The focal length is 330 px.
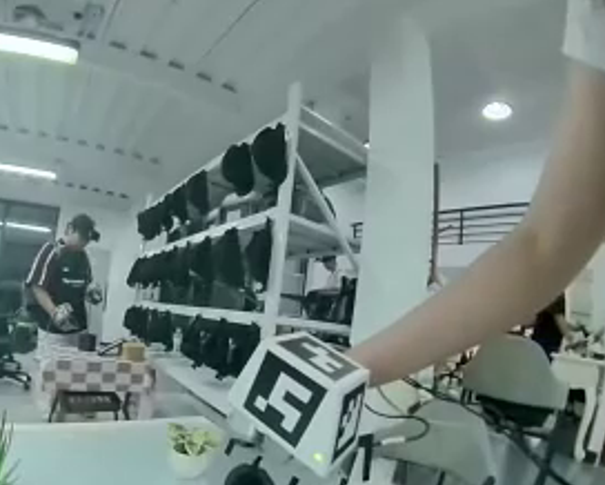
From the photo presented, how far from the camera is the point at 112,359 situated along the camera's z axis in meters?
1.704

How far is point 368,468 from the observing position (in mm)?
1159

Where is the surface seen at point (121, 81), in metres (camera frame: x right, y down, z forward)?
(-1.541, -1.551, 2.770)

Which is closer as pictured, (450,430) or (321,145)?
(450,430)

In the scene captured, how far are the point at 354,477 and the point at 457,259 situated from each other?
6.496 meters

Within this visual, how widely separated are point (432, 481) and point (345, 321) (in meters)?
0.982

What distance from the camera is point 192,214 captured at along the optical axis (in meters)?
2.143

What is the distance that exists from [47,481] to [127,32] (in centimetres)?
284.2

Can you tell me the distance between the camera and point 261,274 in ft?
4.381

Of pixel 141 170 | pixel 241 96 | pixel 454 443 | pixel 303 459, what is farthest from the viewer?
pixel 141 170

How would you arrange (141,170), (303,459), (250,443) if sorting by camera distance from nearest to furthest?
(303,459)
(250,443)
(141,170)

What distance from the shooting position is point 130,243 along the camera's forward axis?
201.35 inches

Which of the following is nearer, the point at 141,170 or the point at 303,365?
the point at 303,365

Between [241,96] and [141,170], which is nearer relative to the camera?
[241,96]

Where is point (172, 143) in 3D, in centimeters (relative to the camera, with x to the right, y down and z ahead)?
(-151.1, -125.5, 393.6)

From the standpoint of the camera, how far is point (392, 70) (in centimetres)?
177.9

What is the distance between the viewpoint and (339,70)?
263.3 cm

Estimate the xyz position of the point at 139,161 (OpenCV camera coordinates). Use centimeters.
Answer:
(-215.2, -119.8, 431.7)

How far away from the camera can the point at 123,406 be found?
1.785 metres

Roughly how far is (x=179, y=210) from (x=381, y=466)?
6.445ft

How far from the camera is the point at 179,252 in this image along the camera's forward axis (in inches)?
77.56

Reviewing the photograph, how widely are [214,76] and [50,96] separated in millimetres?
1715

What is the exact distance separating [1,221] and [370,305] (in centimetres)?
584.5
